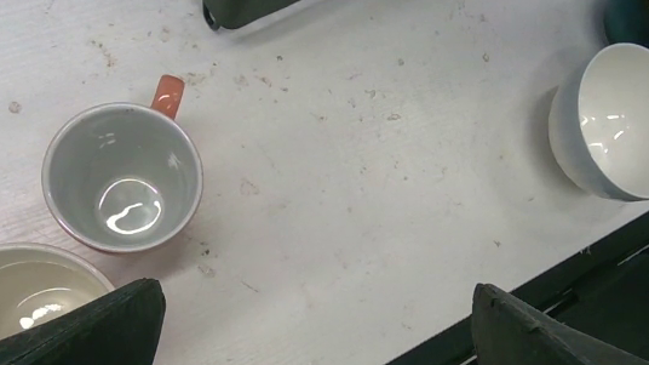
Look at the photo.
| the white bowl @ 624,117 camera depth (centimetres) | 42.5 |
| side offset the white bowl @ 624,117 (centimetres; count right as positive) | 23.9 |
